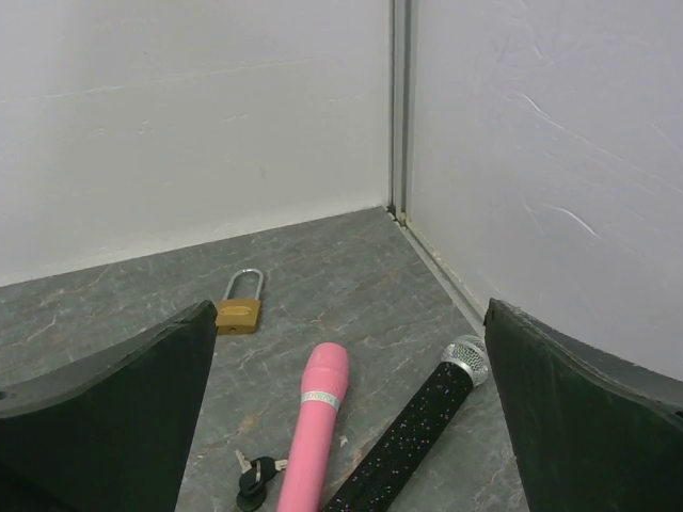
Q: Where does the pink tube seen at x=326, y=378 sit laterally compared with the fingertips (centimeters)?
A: 2.5 cm to the left
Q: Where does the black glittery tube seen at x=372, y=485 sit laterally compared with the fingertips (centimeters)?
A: 1.7 cm to the right
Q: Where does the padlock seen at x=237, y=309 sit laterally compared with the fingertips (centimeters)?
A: 13.8 cm to the left
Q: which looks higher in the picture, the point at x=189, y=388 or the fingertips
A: the fingertips
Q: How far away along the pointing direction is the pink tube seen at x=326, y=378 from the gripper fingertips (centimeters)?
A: ~10.6 cm
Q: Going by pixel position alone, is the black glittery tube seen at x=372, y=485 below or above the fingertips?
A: below
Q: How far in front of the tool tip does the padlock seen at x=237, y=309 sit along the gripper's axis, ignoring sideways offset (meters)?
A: ~0.220 m
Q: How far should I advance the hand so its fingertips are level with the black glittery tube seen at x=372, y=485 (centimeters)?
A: ~0.7 cm
